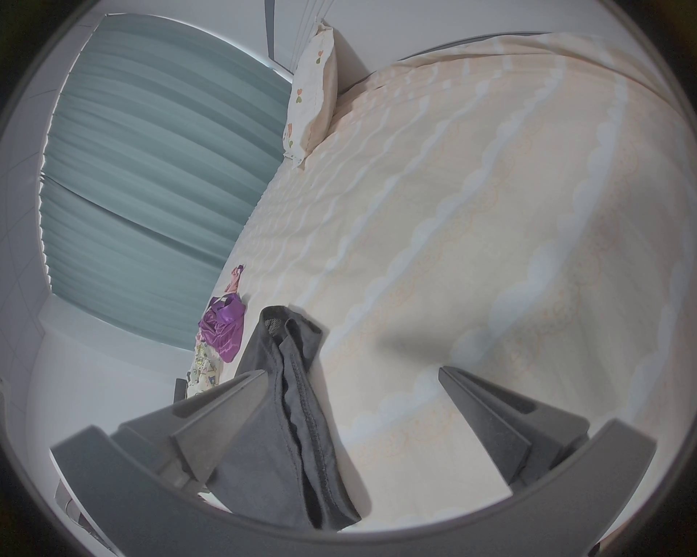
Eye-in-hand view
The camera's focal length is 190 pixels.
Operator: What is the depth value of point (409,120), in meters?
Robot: 0.197
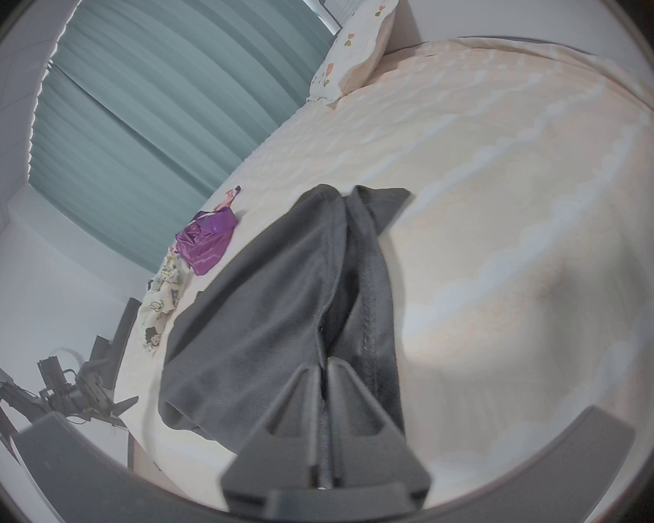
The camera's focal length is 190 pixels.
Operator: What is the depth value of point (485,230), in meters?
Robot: 0.094
